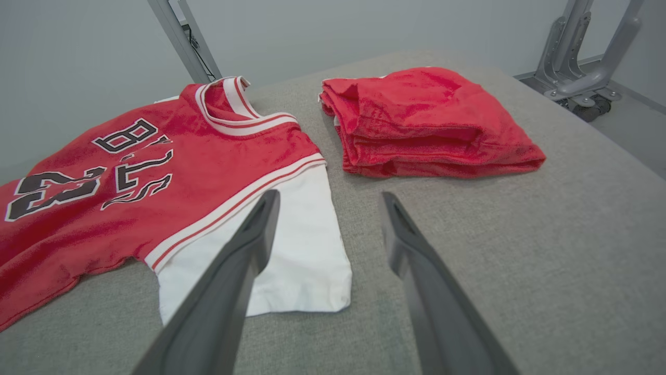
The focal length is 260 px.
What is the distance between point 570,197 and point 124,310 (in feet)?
1.081

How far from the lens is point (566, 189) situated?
0.185m

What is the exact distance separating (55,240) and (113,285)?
0.070 metres

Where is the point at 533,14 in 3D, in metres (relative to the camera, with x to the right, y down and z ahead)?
(0.548, -0.459, 0.669)

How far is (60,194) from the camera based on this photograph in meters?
0.230

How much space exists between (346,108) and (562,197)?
172 millimetres

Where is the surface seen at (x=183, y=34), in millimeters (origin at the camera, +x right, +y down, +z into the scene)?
(-341, -345, 579)

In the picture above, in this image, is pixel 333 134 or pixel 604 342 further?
pixel 333 134

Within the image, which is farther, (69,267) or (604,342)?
(69,267)

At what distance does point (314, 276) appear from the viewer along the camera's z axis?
6.53 inches

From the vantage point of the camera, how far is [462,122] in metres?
0.175

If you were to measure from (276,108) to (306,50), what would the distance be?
1.292 feet

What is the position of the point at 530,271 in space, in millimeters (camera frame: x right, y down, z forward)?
(121, 53, 151)

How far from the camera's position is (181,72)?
0.623m

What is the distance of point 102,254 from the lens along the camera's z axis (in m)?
0.195

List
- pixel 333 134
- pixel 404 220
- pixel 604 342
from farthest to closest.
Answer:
1. pixel 333 134
2. pixel 604 342
3. pixel 404 220

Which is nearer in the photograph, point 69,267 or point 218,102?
point 69,267

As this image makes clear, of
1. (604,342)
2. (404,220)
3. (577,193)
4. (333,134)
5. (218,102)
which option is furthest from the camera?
(218,102)

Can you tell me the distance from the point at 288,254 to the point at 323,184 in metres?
0.067

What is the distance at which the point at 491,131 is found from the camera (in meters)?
0.172

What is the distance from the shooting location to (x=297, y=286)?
0.162 m

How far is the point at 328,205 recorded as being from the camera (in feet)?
0.664

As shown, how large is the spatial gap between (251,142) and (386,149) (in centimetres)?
14.9
